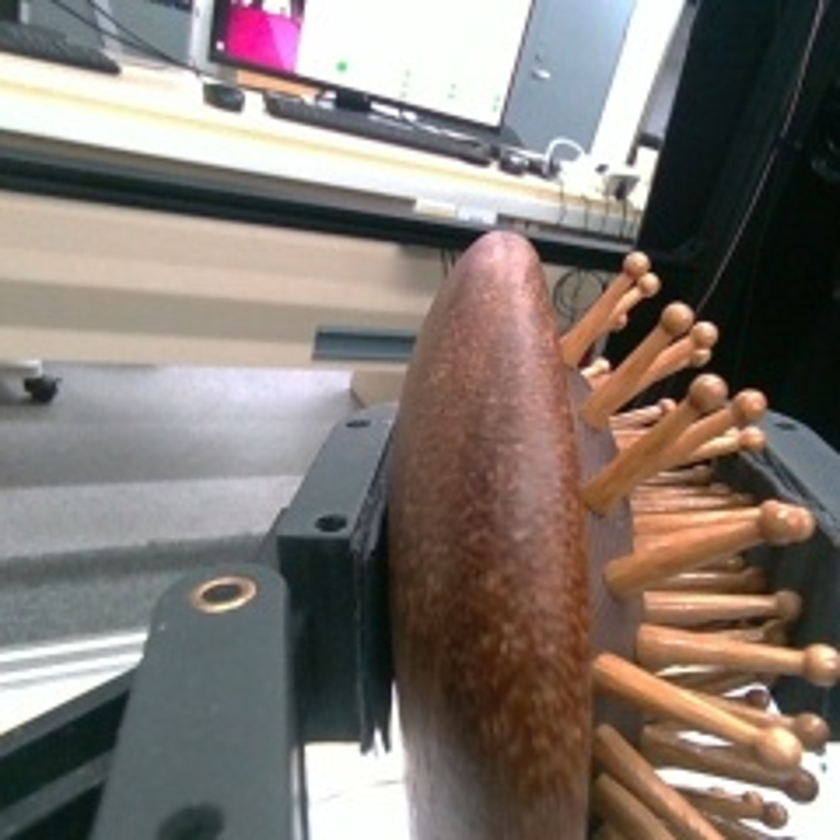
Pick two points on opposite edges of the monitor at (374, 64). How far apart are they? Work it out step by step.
Real span ≈ 59.0 cm
Opposite edges: (222, 64), (516, 64)
Span in pixels = 516 - 222 = 294 px
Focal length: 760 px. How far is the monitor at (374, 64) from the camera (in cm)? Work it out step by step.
Distance = focal length · real span / span in pixels = 760 · 59.0 / 294 = 152.5 cm
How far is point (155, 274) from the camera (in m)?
1.201
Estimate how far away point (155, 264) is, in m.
1.191
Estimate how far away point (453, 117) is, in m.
1.602
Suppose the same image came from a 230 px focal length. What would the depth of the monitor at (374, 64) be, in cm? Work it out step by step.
Distance = focal length · real span / span in pixels = 230 · 59.0 / 294 = 46.2 cm
